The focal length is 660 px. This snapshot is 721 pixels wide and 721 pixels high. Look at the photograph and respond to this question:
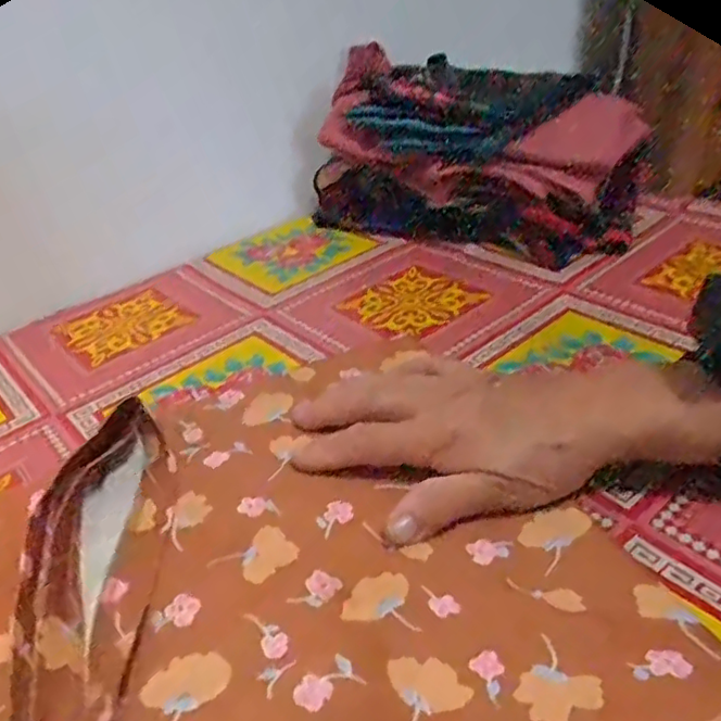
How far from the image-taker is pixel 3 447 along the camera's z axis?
1.302 feet

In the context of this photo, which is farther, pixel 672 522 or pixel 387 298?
pixel 387 298

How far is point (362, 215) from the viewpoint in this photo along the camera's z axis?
582 millimetres

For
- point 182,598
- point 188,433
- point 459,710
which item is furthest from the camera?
point 188,433

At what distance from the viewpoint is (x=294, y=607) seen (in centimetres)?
27.3

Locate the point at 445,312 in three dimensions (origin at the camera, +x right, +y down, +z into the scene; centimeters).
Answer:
(6.0, -3.4, 46.5)

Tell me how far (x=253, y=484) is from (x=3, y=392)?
214mm

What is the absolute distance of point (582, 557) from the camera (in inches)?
10.98

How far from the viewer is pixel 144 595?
0.280 metres

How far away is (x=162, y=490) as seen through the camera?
1.113 feet

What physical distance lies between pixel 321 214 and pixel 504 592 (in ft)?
1.383

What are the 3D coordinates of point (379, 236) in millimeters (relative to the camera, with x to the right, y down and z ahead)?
(17, -109, 581)

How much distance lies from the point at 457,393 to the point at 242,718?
0.176 meters

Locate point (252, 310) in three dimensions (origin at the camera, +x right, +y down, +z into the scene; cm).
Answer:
(-8.1, -3.8, 49.4)

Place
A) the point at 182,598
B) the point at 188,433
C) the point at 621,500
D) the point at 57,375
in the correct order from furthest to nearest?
1. the point at 57,375
2. the point at 188,433
3. the point at 621,500
4. the point at 182,598

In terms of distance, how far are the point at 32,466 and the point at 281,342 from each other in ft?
0.559

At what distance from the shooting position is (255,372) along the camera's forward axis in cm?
42.5

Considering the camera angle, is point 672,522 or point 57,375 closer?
point 672,522

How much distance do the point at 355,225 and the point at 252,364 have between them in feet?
0.693

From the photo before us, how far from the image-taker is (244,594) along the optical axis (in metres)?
0.282

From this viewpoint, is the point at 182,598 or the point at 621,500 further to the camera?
the point at 621,500

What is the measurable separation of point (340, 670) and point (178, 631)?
0.233ft

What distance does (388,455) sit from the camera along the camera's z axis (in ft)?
1.076
